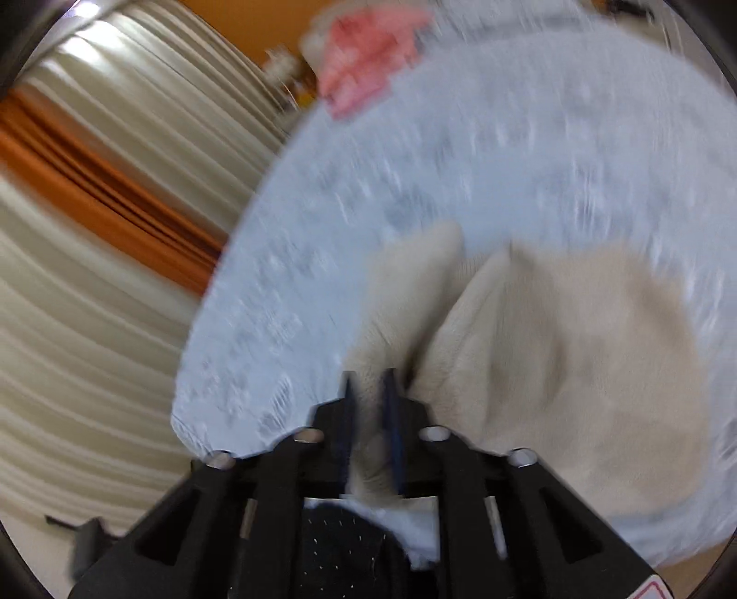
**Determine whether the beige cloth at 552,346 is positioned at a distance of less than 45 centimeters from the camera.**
yes

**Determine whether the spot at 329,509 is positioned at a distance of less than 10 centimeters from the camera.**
no

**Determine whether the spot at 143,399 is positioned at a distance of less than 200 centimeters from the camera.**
yes

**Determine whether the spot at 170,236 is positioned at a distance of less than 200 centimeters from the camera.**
yes

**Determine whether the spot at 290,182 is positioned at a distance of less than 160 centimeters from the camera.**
yes

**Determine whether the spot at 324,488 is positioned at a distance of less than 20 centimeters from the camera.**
yes

